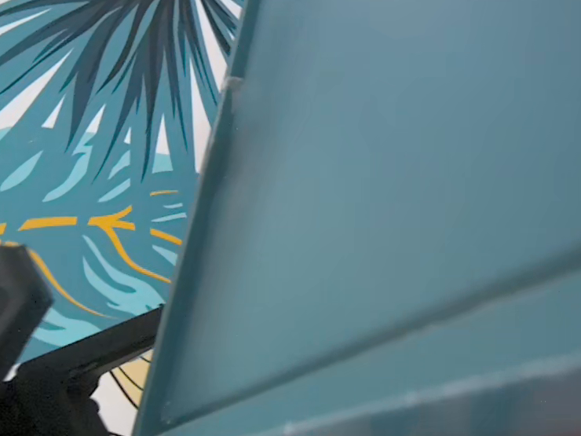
Prompt: what's the gap in depth from the spot at pixel 217,152 to the spot at pixel 182,113
Report lengths in mm.
Response: 376 millimeters.

Prompt: Can you tell if the spot at pixel 62,273 is closer to the camera than the spot at pixel 402,208? Yes or no?
Response: No.

Prompt: distance camera the spot at pixel 13,150
Report lengths in mm.
Response: 515 millimeters.

Prompt: Is the gap between the camera and the spot at pixel 96,264 smaller than 330 millimeters? Yes or no?
Response: No.

Prompt: Say the depth of the spot at pixel 78,51. Report lengths in mm.
Response: 531 millimeters.

